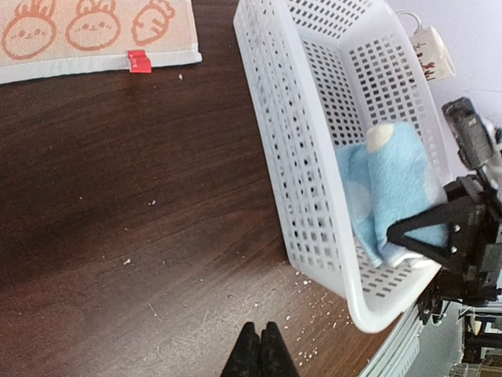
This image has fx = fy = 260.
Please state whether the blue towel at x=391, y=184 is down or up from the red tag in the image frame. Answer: Down
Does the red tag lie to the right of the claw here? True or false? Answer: False
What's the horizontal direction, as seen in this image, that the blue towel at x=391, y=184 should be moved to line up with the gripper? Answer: Left
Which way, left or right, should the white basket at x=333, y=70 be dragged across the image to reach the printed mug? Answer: Right
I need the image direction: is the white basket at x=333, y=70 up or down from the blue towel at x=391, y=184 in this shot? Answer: Up
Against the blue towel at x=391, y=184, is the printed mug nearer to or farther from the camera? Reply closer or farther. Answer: Farther
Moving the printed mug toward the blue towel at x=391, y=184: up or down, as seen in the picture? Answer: Down
